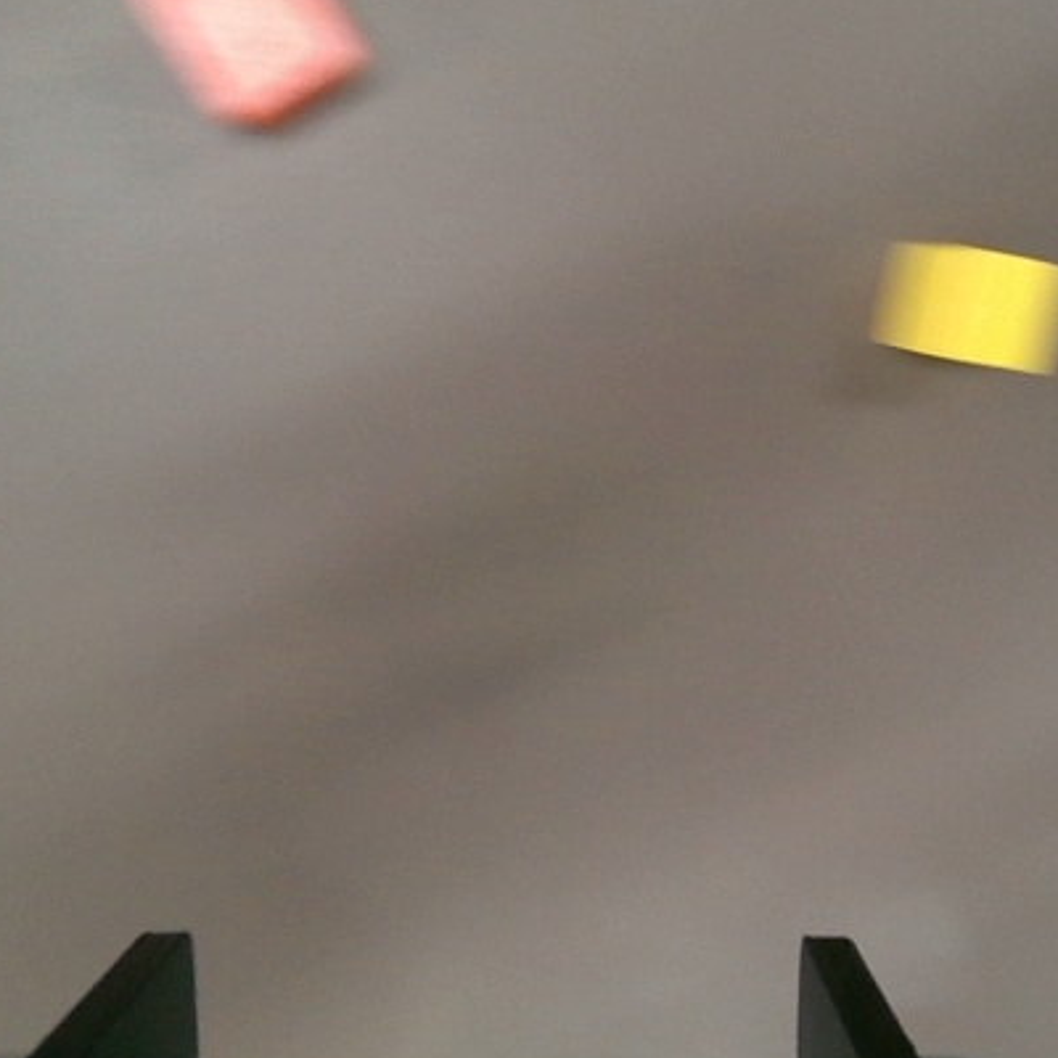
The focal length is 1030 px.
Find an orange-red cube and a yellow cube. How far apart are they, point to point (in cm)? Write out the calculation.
Orange-red cube: pixel (249, 25), depth ≈ 36.5 cm
Yellow cube: pixel (979, 308), depth ≈ 46.9 cm
Offset in the image plane ≈ 31.3 cm
Depth offset = 46.9 - 36.5 = 10.4 cm
Total distance = √(offset in the image plane² + depth offset²) = √(31.3² + 10.4²) = 33.0 cm
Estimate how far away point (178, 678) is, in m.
0.480
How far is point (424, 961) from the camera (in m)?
0.555
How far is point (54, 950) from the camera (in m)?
0.509
